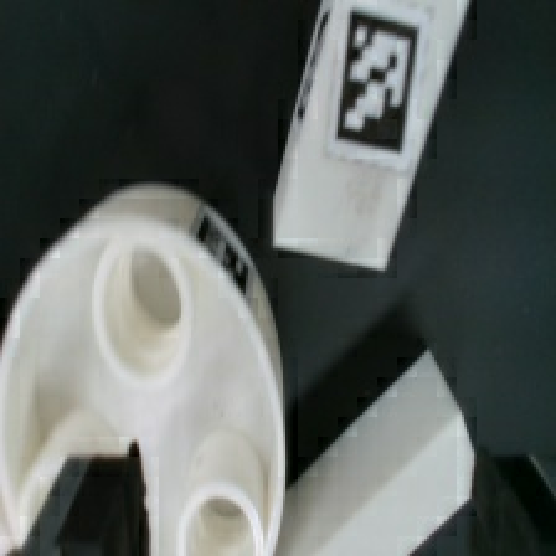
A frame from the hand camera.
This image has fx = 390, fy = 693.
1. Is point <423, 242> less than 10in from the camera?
yes
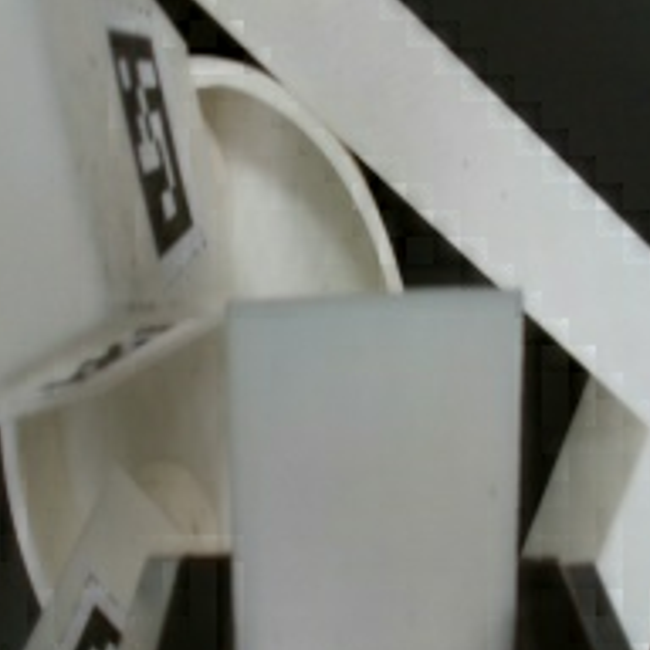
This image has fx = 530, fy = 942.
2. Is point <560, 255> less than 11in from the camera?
yes
